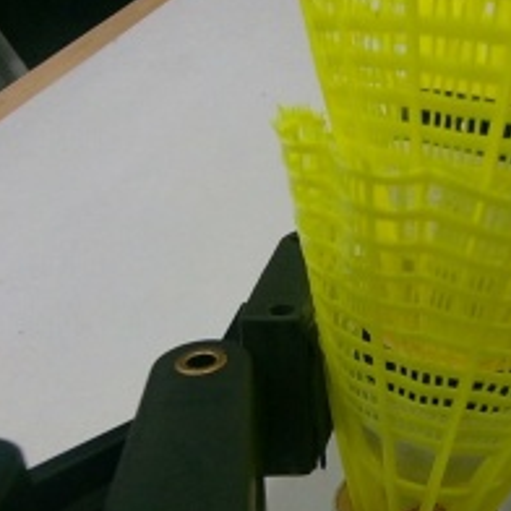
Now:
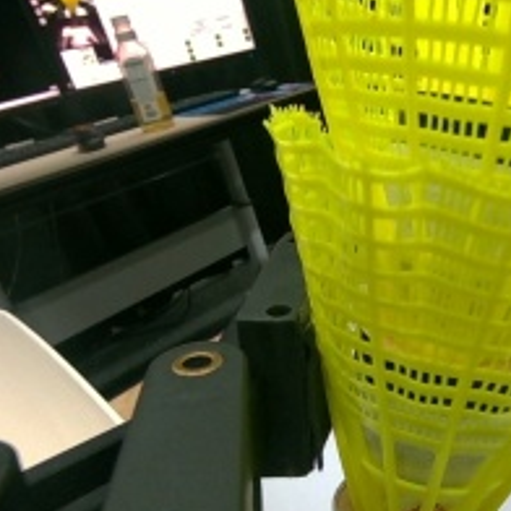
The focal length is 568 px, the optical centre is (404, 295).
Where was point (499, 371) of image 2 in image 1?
moved
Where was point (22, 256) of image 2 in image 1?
out of view
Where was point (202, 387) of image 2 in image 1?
on the gripper
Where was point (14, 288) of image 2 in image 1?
out of view
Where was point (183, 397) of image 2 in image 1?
on the gripper
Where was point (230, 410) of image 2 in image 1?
on the gripper
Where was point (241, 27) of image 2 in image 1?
out of view
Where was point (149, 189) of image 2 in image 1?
out of view
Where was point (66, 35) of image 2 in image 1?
out of view
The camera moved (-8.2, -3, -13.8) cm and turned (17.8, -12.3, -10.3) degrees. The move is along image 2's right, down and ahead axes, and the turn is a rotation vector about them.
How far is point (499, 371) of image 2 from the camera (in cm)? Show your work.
In image 1: it moved, so can't triangulate
Depth by eye ≈ 6.8 cm
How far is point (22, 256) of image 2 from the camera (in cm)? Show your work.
In image 1: out of view, so can't triangulate
Depth by eye ≈ 148.9 cm
